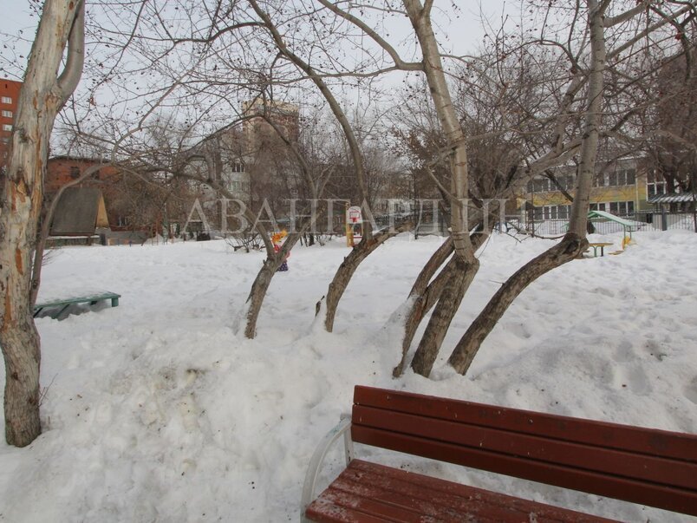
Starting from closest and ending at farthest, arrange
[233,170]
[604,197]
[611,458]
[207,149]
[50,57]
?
[611,458], [50,57], [207,149], [233,170], [604,197]

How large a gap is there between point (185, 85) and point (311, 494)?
14.0 feet

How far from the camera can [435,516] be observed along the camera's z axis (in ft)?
6.61

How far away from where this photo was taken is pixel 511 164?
650cm

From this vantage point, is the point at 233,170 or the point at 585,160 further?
the point at 233,170

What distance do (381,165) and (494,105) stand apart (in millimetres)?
18810

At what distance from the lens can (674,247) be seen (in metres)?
13.2

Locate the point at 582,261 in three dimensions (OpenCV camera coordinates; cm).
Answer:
(608, 0, 1171)

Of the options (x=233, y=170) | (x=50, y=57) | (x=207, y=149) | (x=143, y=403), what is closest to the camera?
(x=50, y=57)

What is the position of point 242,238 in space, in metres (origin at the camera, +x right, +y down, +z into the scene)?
(-4.28, -0.92, 18.30)

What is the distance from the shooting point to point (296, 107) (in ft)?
19.8

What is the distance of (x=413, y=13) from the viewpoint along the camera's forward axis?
3.36m

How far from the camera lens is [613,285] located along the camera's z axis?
819 cm

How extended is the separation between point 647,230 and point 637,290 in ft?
54.1

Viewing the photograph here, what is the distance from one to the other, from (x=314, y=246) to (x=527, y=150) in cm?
1617

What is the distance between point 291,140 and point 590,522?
5183mm

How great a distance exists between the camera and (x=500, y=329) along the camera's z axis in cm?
526

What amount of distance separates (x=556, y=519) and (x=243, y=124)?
5255 mm

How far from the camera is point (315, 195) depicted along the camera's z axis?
5.20 metres

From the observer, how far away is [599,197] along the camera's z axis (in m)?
16.6

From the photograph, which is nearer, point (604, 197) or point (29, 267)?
point (29, 267)

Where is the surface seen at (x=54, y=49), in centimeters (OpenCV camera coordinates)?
(-183, -132, 284)

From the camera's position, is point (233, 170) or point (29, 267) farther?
point (233, 170)
